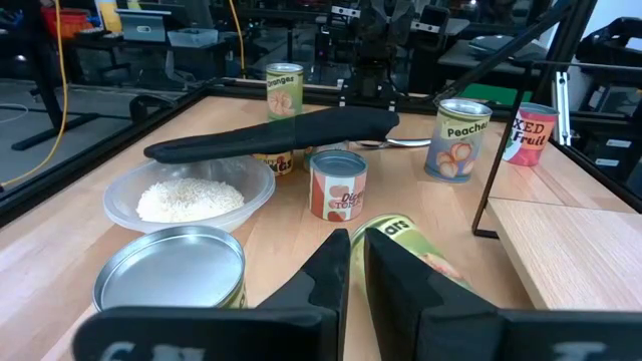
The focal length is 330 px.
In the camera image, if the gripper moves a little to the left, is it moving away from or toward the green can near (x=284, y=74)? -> toward
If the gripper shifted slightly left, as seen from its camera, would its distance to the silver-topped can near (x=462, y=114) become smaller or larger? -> larger
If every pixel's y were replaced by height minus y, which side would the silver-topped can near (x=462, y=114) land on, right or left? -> right
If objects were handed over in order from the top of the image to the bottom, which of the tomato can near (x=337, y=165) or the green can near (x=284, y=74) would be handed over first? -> the green can
